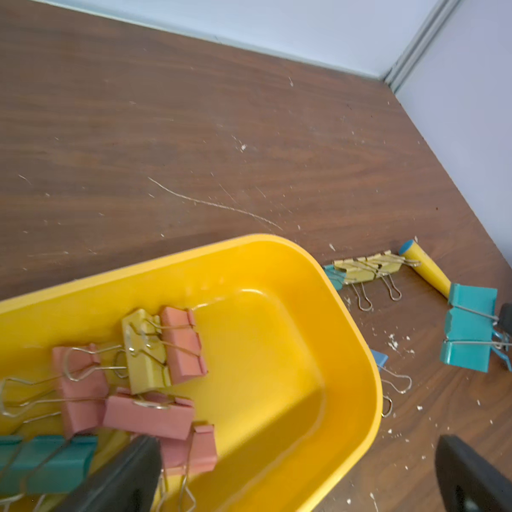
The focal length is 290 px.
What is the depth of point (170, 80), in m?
0.35
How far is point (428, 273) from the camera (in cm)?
39.0
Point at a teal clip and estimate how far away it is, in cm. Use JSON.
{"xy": [10, 459], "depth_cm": 15.1}
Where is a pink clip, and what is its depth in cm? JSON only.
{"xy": [161, 417], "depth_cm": 18.1}
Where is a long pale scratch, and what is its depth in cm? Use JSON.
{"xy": [163, 187], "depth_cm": 28.5}
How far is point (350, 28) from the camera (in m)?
0.52
